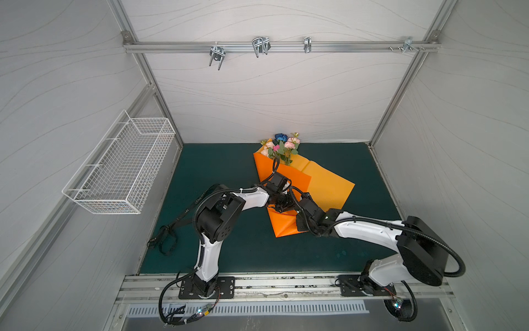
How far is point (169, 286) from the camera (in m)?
0.66
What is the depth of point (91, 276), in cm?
63.5
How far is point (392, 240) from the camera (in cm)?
47.0
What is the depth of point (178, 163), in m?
1.16
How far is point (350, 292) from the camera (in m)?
0.74
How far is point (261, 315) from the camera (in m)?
0.70
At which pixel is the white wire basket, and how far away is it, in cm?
(118, 176), 69.6 cm
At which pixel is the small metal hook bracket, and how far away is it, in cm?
(307, 47), 79.8 cm
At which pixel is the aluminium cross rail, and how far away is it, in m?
(135, 47), 0.802 m
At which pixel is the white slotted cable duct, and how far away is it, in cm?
(232, 308), 71.3 cm
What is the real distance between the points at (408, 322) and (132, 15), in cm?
148.3
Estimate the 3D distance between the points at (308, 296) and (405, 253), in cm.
44.6
